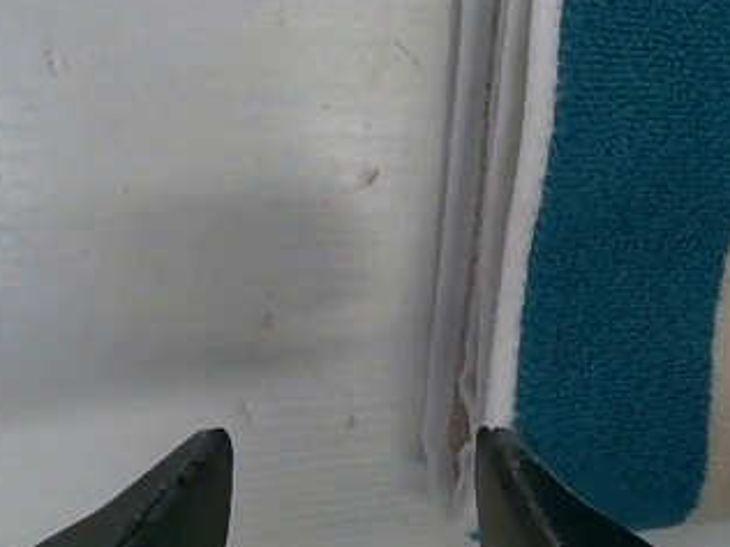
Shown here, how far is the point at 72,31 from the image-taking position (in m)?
0.15

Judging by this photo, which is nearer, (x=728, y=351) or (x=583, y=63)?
(x=583, y=63)

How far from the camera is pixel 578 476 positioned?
0.581 ft

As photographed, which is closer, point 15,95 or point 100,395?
point 15,95

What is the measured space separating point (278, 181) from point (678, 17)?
7.8 cm

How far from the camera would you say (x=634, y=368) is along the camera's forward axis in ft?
0.57

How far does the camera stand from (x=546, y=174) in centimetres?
15.6

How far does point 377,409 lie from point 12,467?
2.96 inches

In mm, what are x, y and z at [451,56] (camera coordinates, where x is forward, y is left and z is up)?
(171, -17, 41)

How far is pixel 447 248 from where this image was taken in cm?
18.4

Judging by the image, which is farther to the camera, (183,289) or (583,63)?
(183,289)

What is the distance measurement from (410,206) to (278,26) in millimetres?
43

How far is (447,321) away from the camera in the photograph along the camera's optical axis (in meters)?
0.19

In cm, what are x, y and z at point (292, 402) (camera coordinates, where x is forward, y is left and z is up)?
(19.0, 1.5, -2.7)

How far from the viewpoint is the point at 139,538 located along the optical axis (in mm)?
97

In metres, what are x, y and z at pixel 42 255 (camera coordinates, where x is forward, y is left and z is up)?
(0.167, 0.059, 0.003)

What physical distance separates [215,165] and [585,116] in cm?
6.7

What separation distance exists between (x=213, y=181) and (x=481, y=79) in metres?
0.05

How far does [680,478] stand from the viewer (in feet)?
0.61

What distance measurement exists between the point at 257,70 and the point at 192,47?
12 mm

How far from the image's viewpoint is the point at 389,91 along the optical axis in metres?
0.17
